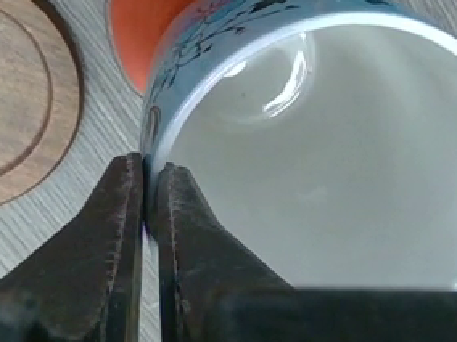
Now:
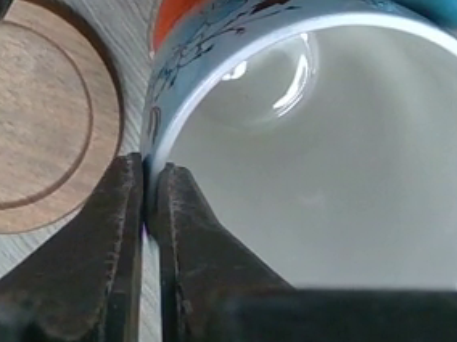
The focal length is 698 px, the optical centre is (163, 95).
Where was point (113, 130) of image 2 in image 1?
[73, 103]
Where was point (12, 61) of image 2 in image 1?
out of view
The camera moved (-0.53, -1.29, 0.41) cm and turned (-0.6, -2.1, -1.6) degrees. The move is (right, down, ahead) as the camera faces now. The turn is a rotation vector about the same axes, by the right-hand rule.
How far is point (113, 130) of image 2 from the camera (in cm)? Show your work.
Same point in image 1: (73, 103)
Lens distortion: small
Without the rotation = (73, 103) rotated by (0.6, 2.1, 1.6) degrees = (99, 94)
Disparity in y = 94 − 130 = -36 px
Pixels from centre = 94 − 95 = -1 px
Depth = (focal length × move down − pixels from centre × move ahead) ÷ disparity = (698 × (-1.29) − (-1) × 0.41) ÷ (-36) = (-900.42 − (-0.41)) ÷ (-36) = -900.01 ÷ (-36) = 25.0 cm
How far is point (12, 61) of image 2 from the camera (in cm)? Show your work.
Same point in image 1: out of view, so can't triangulate
Depth by eye ≈ 23.6 cm
